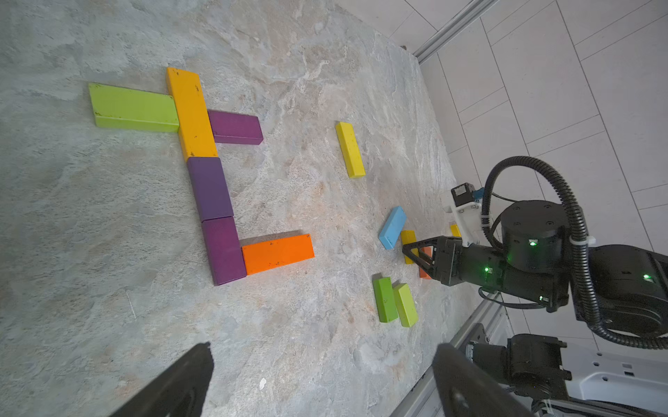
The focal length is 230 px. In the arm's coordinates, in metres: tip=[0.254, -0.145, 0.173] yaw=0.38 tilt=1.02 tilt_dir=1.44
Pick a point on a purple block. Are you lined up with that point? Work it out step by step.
Purple block: at (235, 128)
Going straight down, the gripper lands at: (215, 333)
Error right in the picture ~ -0.016 m (as if seen from straight overhead; perspective puts the point's pixel right of the landing spot)
Error up in the picture ~ 0.195 m
Picture right, in the arm's axes = (cos(yaw), sin(yaw)) = (cos(0.38), sin(0.38)) = (0.929, 0.371)
Picture up, in the arm's axes = (-sin(yaw), cos(yaw)) = (-0.371, 0.929)
Move = error right * picture right + error up * picture up = -0.016 * (0.929, 0.371) + 0.195 * (-0.371, 0.929) = (-0.087, 0.175) m
Goal = tip + move = (0.254, -0.145) + (-0.087, 0.175) = (0.167, 0.030) m
Length of the move = sqrt((-0.087)**2 + 0.175**2) = 0.195 m
Lined up (within 0.02 m)? 0.195 >= 0.02, so no
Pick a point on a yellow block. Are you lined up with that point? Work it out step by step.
Yellow block: at (198, 145)
Going straight down, the gripper lands at: (215, 333)
Error right in the picture ~ -0.047 m
Error up in the picture ~ 0.159 m
Picture right, in the arm's axes = (cos(yaw), sin(yaw)) = (cos(0.38), sin(0.38)) = (0.929, 0.371)
Picture up, in the arm's axes = (-sin(yaw), cos(yaw)) = (-0.371, 0.929)
Move = error right * picture right + error up * picture up = -0.047 * (0.929, 0.371) + 0.159 * (-0.371, 0.929) = (-0.103, 0.130) m
Goal = tip + move = (0.254, -0.145) + (-0.103, 0.130) = (0.151, -0.015) m
Length of the move = sqrt((-0.103)**2 + 0.130**2) = 0.166 m
Lined up (within 0.02 m)? 0.166 >= 0.02, so no
